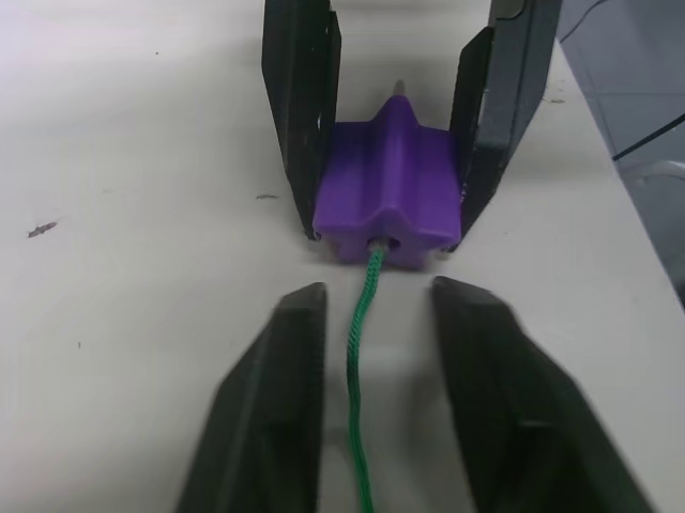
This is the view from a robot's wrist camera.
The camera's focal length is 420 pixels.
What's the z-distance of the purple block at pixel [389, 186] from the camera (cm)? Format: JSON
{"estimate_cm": 8.7}
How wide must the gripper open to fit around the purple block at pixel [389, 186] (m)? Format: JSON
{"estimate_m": 0.030}
